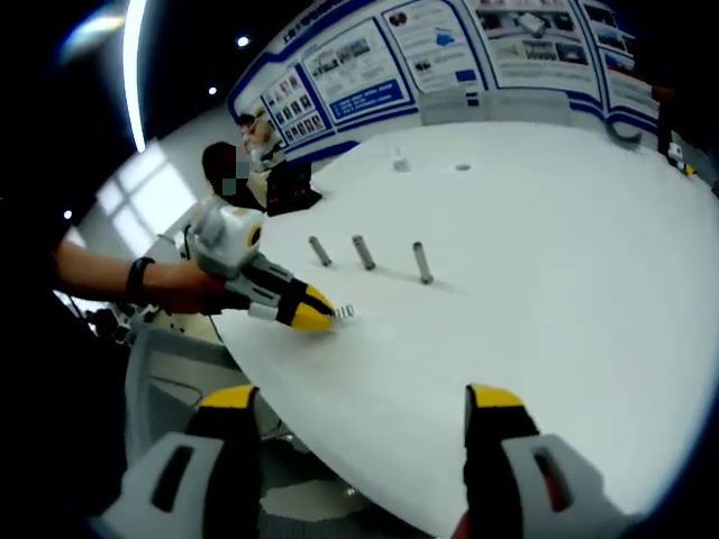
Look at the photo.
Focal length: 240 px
How much distance separates the camera from the pins at (362, 252) in metres? A rough figure will do. Format: JSON
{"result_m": 0.33}
Which lies at a shorter distance from the camera: the spot at (396, 266) or the spot at (364, 118)? Format: JSON
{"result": "spot at (396, 266)"}
distance from the pins at (362, 252) to the spot at (364, 118) in metres? A rough figure will do. Format: JSON
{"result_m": 2.66}
